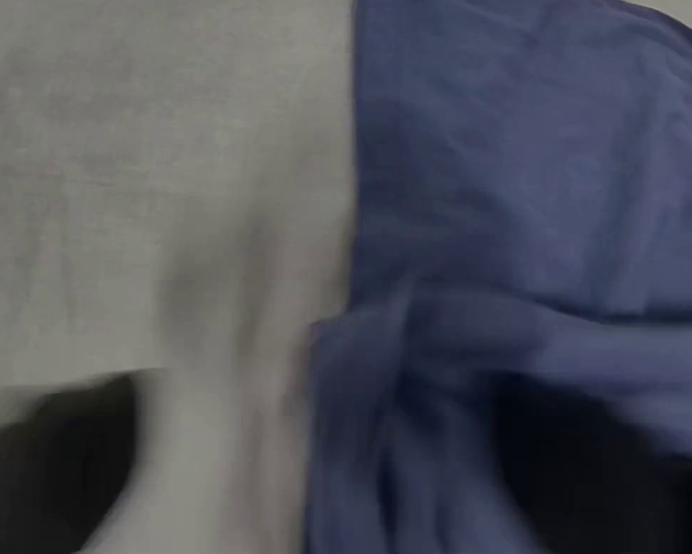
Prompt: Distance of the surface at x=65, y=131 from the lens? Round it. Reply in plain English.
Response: Somewhere near 0.16 m.

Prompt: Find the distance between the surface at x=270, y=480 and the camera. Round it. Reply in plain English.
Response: Around 0.14 m.

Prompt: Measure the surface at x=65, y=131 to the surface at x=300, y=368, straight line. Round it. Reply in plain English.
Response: It comes to 0.16 m.

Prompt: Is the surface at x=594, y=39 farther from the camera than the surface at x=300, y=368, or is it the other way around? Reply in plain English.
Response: Probably the surface at x=594, y=39.

